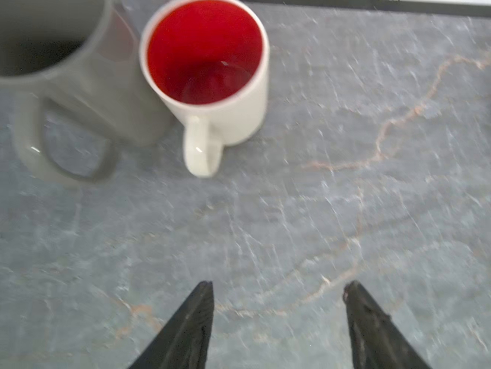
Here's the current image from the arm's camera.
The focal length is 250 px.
Someone sharing the camera's viewpoint is told to glance toward the grey mug at [34, 18]. With 12 o'clock straight ahead, should they glance nearer 9 o'clock or 3 o'clock?
9 o'clock.
If you push the grey mug at [34, 18] sideways from its left side, as seen from the camera, does it move away from the gripper or toward the gripper?
Toward the gripper.
